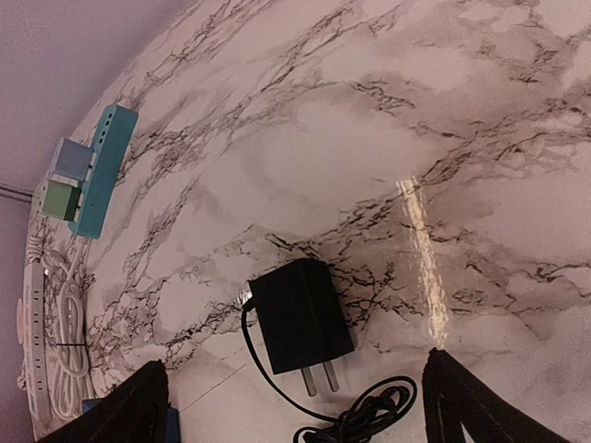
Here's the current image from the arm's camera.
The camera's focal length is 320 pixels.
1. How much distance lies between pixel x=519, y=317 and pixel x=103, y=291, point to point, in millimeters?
360
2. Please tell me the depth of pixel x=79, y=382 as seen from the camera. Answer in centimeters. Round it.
28
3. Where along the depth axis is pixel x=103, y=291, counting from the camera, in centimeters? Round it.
30
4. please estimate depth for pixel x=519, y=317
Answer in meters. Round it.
0.11
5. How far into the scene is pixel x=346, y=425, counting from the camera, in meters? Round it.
0.13
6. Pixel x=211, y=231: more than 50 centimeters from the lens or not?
No.
